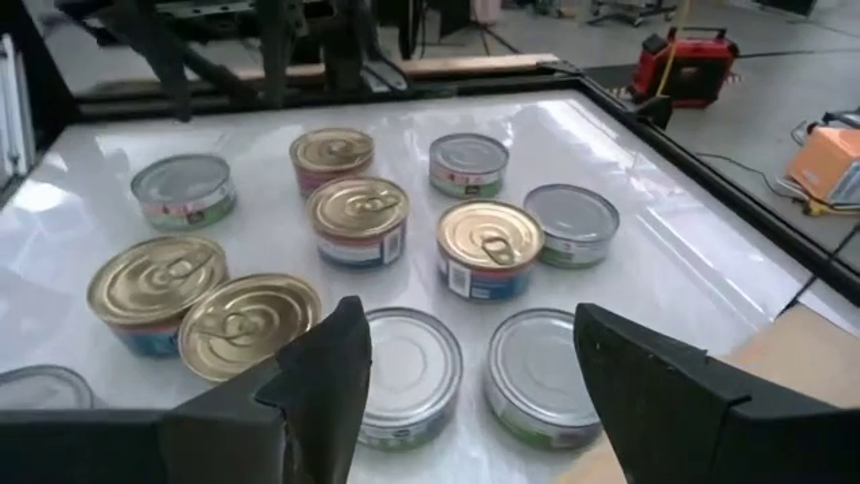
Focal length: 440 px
Q: If the picture stays fixed, which way must the frame move to put the gold-lidded tin near 261,309 in the centre, right or left?
A: Left
Q: If the two vertical halves of the frame changed places, would the gold-lidded tin near 261,309 be found to the right of the centre line?
A: Yes
